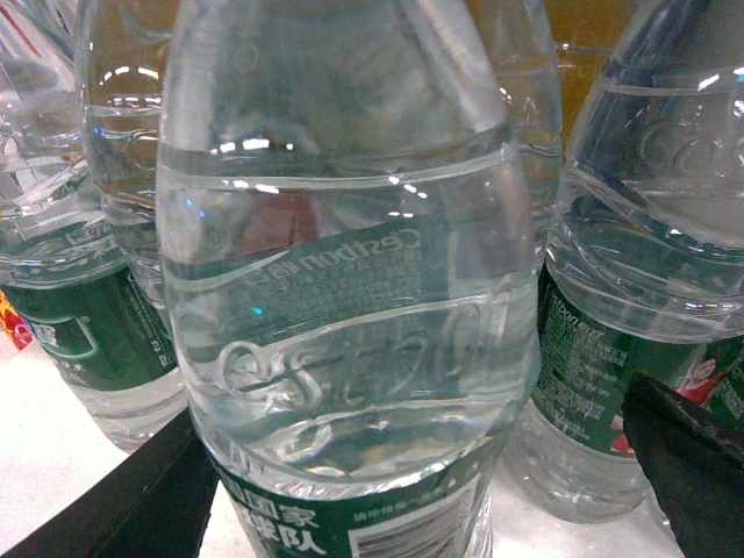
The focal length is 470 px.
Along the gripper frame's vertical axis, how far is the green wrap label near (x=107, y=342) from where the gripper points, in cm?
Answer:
down: 3.0
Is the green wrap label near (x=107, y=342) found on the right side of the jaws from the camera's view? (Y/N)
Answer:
N
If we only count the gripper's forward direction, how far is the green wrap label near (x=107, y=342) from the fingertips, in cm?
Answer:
5.8
